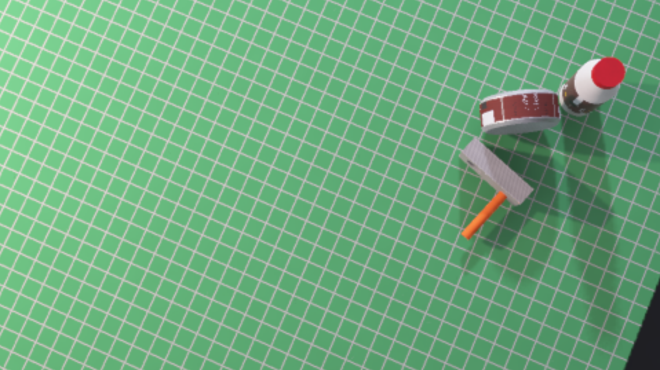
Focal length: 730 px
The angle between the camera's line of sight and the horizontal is 83°.
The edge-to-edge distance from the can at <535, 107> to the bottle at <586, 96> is 1.3 centimetres.
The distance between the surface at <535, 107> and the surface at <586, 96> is 5.3 centimetres.
